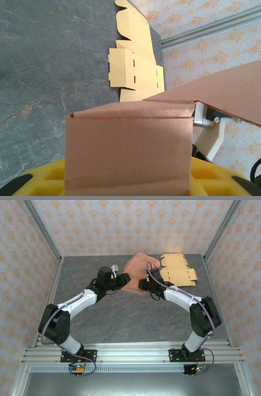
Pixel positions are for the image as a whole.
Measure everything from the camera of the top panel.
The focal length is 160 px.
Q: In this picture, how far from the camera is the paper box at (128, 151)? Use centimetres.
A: I'd say 5.1 cm.
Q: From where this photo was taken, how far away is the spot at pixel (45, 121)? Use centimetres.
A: I'd estimate 24.6 cm.
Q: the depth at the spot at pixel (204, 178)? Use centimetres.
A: It's about 6.8 cm away.
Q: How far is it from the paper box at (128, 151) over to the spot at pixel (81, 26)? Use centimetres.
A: Somewhere around 34.3 cm.
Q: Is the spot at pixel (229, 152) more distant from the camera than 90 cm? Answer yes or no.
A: No
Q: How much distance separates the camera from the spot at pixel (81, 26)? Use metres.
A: 0.334 m.
